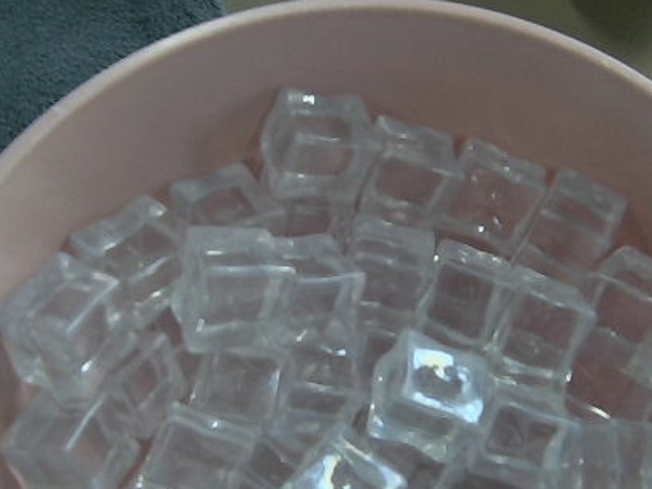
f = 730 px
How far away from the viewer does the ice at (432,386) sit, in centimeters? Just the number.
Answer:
17.9
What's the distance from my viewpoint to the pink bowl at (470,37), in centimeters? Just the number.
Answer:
18.0
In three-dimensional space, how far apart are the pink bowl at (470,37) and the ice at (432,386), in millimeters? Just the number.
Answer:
86
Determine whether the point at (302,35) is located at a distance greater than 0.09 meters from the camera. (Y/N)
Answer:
Y
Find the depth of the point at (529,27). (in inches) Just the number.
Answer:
7.0
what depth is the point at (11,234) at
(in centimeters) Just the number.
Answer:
15.5
